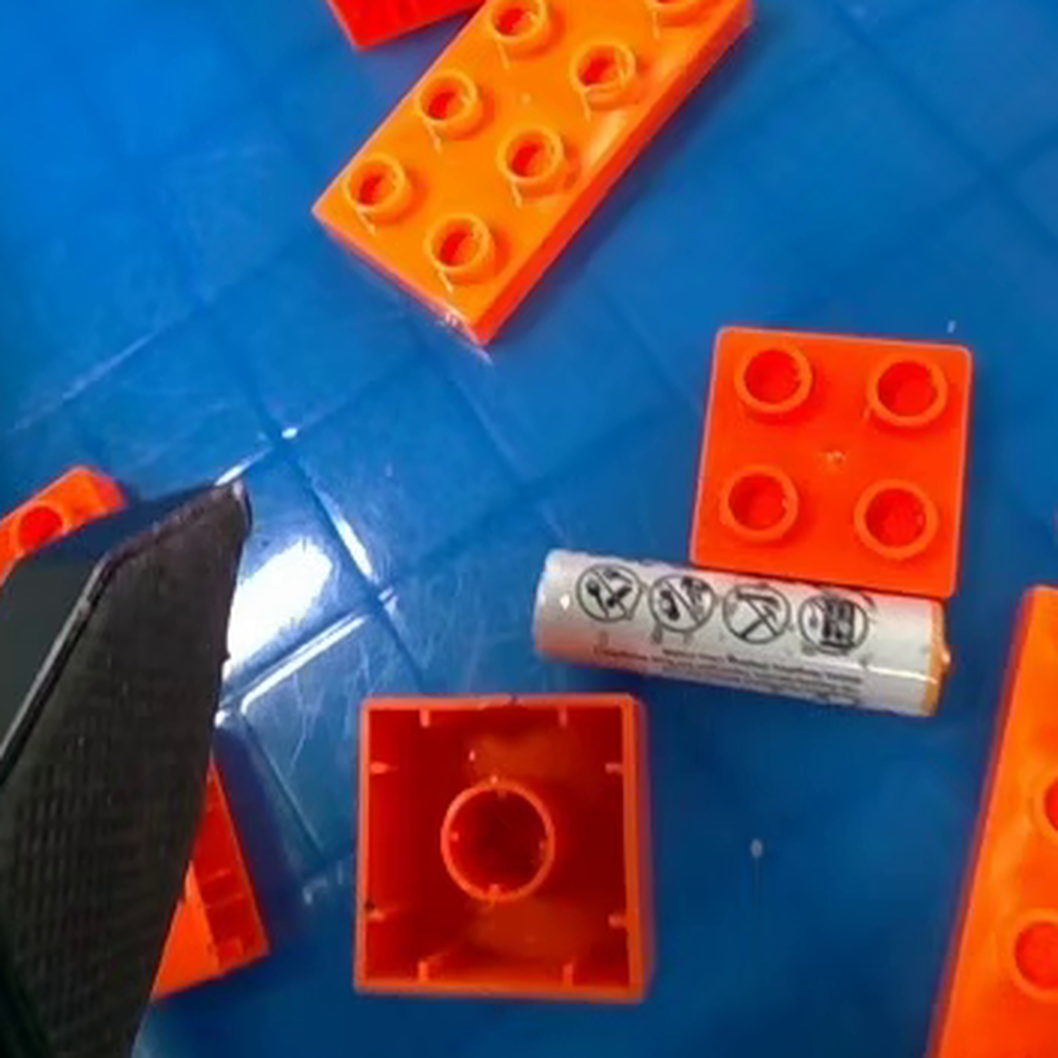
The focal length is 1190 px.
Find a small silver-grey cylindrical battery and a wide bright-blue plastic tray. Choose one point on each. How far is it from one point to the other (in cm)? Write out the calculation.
Small silver-grey cylindrical battery: pixel (798, 639), depth ≈ 13.4 cm
Wide bright-blue plastic tray: pixel (1044, 112), depth ≈ 16.0 cm
Difference across the image ≈ 7.8 cm
Depth difference = 16.0 − 13.4 = 2.6 cm
Straight-line distance = √(difference across the image² + depth difference²) = √(7.8² + 2.6²) = 8.2 cm
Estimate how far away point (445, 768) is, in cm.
13.7
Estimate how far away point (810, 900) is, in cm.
13.6
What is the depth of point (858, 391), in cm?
14.5
